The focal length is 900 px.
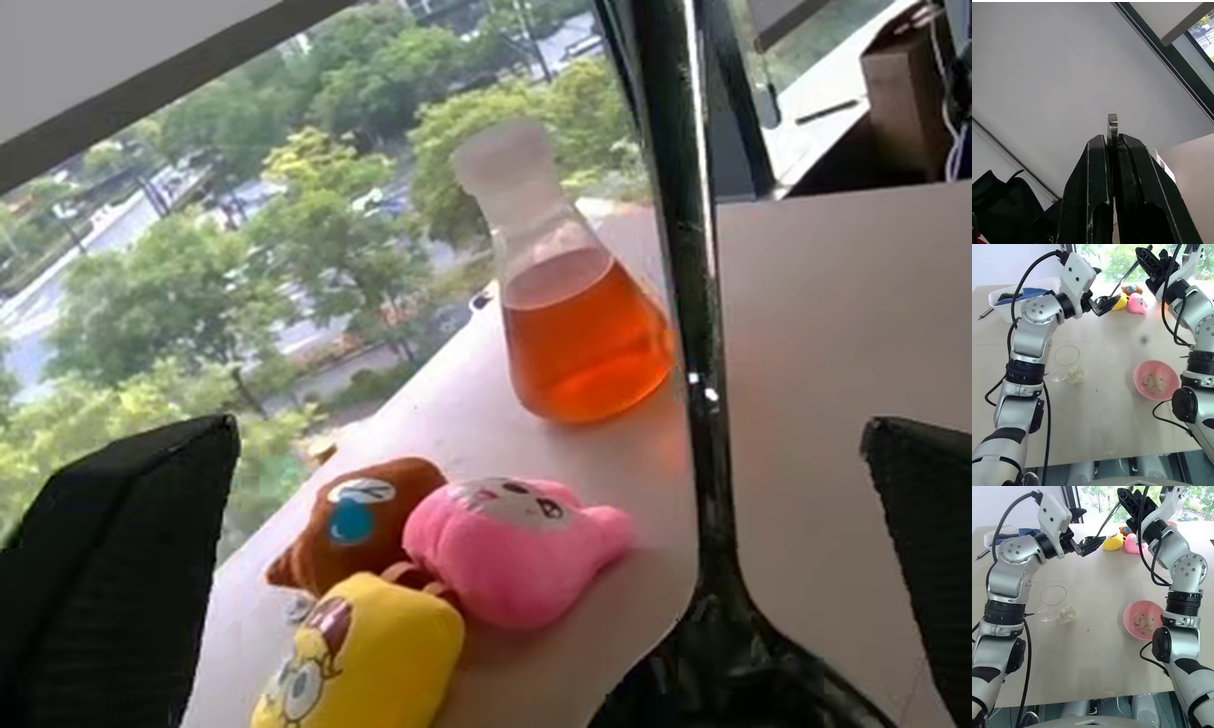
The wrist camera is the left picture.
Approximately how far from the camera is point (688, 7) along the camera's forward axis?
12.1 centimetres

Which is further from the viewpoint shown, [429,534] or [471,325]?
[471,325]

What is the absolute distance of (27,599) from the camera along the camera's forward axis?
6.2 cm

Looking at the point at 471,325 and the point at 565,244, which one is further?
the point at 471,325

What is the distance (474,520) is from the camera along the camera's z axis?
0.361m

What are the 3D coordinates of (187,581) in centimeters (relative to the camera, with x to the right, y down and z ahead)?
(-2.7, 2.0, 8.2)

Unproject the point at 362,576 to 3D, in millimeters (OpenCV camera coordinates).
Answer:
(-50, 88, 373)

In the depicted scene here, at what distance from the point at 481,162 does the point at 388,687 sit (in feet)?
0.946

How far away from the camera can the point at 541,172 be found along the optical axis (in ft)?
1.599

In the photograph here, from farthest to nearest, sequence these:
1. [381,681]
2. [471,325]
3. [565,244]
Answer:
[471,325]
[565,244]
[381,681]

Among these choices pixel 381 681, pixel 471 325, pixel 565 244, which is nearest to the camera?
pixel 381 681

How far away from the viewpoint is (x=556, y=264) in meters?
0.485

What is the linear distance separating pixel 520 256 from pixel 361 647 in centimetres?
23.9

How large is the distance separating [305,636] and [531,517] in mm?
102

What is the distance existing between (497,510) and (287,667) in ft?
0.343

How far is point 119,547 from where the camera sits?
0.229 ft

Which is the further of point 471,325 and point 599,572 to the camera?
point 471,325

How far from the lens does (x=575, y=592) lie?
1.188 feet

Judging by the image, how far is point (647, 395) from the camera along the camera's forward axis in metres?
0.495

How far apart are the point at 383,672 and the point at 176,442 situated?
0.884 feet

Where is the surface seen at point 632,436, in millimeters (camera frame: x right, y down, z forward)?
(76, 37, 470)

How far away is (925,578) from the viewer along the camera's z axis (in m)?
0.094

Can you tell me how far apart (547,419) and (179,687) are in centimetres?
43.6
